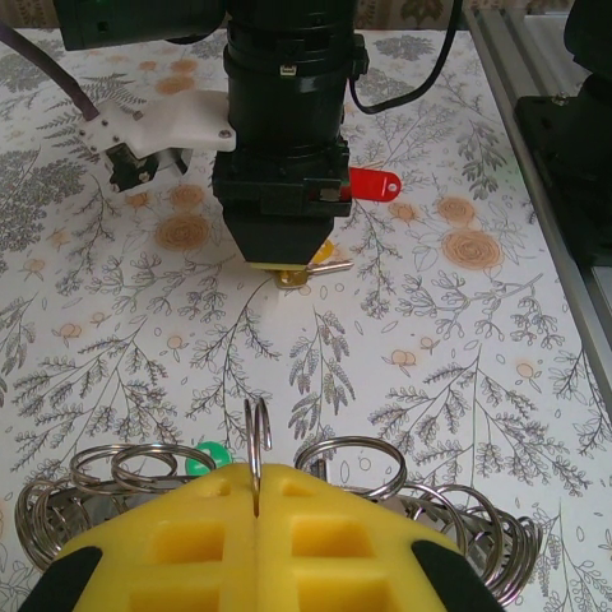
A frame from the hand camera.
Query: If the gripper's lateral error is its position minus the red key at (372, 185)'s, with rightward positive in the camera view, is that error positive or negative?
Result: negative
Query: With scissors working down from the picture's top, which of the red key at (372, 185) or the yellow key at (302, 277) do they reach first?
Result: the red key
